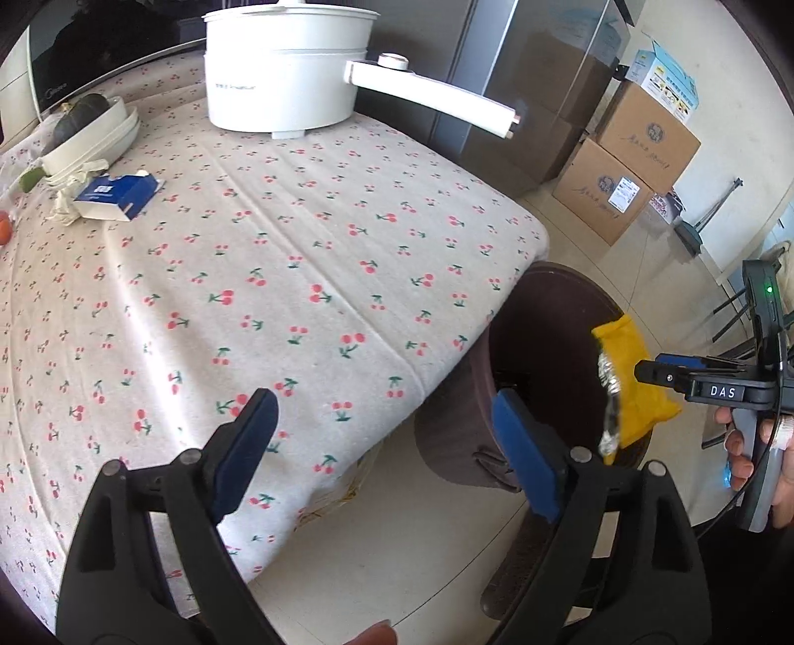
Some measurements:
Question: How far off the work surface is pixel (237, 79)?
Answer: 0.087 m.

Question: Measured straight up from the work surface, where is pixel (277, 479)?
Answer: 0.000 m.

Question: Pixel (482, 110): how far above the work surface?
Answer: 0.089 m.

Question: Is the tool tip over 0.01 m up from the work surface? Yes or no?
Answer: Yes.

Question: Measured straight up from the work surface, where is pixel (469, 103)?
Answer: 0.090 m.

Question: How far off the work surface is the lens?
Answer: 0.159 m.

